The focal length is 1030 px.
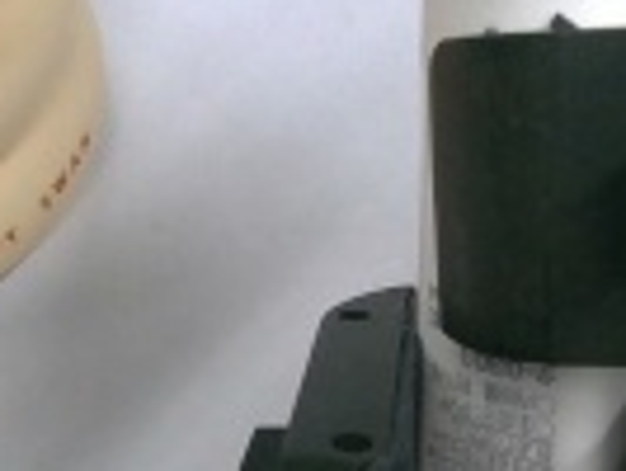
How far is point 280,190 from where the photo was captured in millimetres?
220

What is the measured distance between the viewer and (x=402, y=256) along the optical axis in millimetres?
216

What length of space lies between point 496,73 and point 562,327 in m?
0.02

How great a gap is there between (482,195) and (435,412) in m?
0.04

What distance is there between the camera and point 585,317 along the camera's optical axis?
62 mm

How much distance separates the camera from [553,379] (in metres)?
0.09

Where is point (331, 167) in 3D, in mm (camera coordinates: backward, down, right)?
(-223, -14, 5)

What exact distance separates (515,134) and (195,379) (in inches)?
5.77

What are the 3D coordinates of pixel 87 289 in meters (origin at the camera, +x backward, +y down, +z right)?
(-0.207, 0.011, -0.043)

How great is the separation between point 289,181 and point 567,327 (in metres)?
0.16

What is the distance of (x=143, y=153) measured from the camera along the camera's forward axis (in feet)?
0.72

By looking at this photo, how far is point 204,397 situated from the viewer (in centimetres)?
19.8

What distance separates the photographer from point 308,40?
0.24 meters

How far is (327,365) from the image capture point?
9.5 centimetres

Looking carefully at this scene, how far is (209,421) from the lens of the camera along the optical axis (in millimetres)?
197

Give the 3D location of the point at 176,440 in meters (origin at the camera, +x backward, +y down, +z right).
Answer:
(-0.194, 0.039, -0.025)
